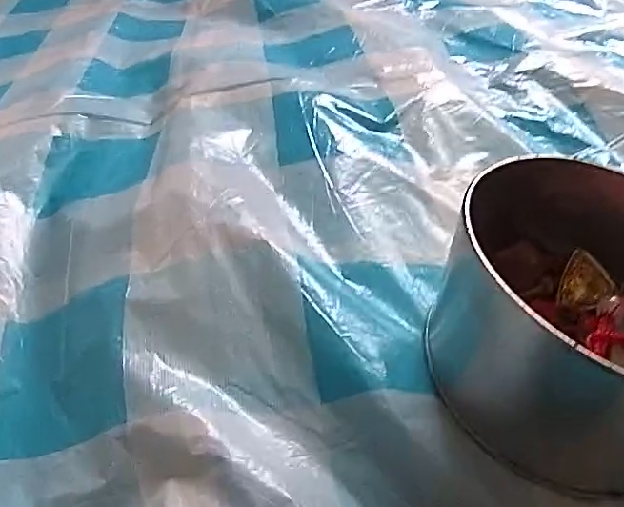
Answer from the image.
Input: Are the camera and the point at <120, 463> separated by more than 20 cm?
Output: No.
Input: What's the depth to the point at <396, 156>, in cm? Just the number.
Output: 24.6
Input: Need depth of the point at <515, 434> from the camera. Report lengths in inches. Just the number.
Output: 5.5
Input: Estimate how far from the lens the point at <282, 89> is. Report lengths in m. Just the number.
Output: 0.281
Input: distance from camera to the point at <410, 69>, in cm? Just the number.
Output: 30.4
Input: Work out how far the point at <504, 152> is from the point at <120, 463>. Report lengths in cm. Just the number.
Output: 20.2
